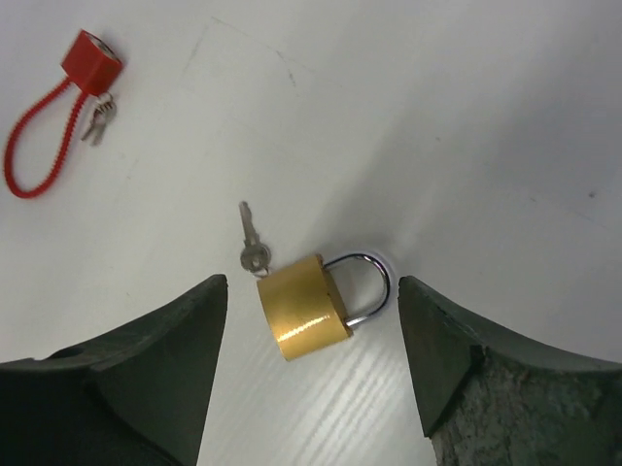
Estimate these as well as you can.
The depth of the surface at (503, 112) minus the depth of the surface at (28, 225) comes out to -11 cm.
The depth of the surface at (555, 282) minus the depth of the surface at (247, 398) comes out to -5 cm.
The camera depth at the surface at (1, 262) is 31 cm.
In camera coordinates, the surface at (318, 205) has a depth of 22 cm.
